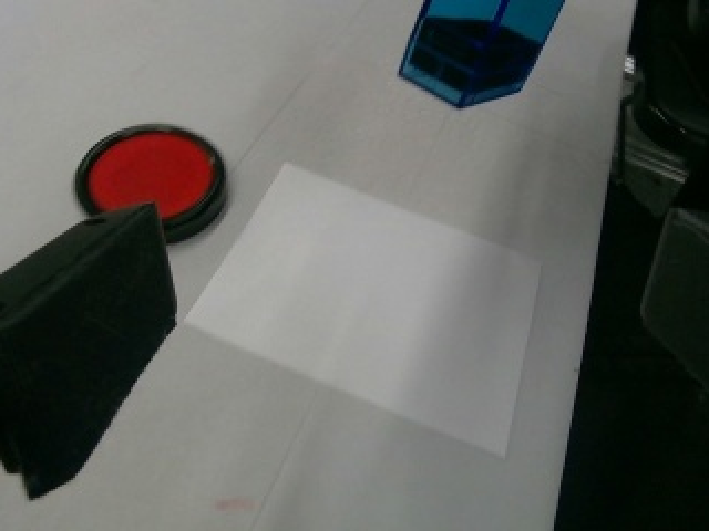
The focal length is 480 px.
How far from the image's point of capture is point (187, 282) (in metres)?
0.22

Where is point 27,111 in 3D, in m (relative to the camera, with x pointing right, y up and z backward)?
(-0.174, 0.082, -0.264)

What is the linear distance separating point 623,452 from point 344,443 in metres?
0.13

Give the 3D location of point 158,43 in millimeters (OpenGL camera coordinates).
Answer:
(-122, 139, -305)

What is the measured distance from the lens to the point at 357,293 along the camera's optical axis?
0.23 m

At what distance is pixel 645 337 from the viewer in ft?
0.78

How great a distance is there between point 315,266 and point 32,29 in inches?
9.23

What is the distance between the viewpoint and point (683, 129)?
2.310ft

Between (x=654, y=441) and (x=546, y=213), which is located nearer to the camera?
(x=654, y=441)

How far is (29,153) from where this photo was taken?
0.820ft

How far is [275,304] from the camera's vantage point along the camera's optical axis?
22.2cm

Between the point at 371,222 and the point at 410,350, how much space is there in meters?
0.07

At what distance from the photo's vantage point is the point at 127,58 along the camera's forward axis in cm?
29.4

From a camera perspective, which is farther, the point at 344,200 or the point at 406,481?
the point at 344,200

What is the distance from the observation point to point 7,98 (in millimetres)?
267

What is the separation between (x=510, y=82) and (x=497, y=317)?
130 millimetres

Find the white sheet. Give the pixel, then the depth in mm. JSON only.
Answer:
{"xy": [373, 304], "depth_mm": 228}

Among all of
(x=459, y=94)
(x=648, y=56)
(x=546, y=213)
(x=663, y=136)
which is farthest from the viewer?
(x=648, y=56)
